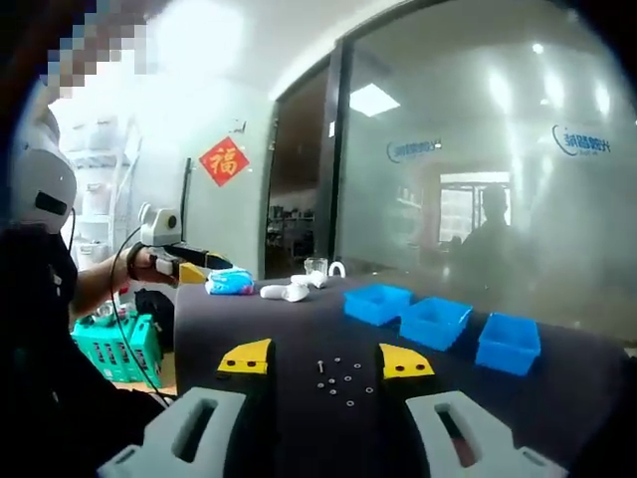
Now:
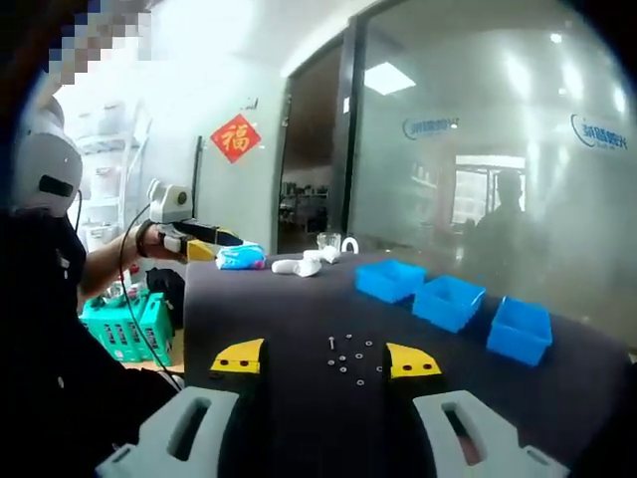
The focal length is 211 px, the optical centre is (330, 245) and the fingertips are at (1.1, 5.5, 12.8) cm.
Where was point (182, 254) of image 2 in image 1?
[174, 277]
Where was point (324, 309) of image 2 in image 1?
[313, 333]
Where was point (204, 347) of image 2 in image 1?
[195, 370]
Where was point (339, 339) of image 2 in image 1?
[328, 362]
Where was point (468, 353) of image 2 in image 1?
[457, 367]
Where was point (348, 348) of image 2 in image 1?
[337, 371]
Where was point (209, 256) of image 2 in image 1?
[200, 278]
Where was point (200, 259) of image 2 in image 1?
[191, 282]
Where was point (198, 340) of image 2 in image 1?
[189, 363]
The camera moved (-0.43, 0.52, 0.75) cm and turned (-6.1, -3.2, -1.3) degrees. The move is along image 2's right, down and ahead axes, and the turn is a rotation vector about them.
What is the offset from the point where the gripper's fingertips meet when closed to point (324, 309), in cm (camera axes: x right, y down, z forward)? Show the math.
Same point in image 1: (313, 333)
Lens distortion: small
With the camera's turn undone = (313, 333) rotated by (6.1, 3.2, 1.3) degrees = (324, 307)
Disparity in y = 307 - 309 = -2 px, too small to triangulate
Estimated depth ≈ 38.8 cm
Right of the camera ≈ -1.0 cm
Down from the camera ≈ 12.1 cm
From the fingertips = (right, down, depth) - fingertips = (-1.0, 12.1, 38.8) - (1.1, 5.5, 12.8) = (-2.1, 6.6, 26.0) cm
Would the fingertips close on that exact spot? no
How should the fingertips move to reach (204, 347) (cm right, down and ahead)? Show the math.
Same point in image 1: (195, 370)
Lens distortion: too large to triangulate
Estimated depth ≈ 22.6 cm
Right of the camera ≈ -17.2 cm
Down from the camera ≈ 13.9 cm
From the fingertips = (right, down, depth) - fingertips = (-17.2, 13.9, 22.6) - (1.1, 5.5, 12.8) = (-18.3, 8.4, 9.8) cm
Would the fingertips close on that exact spot? no
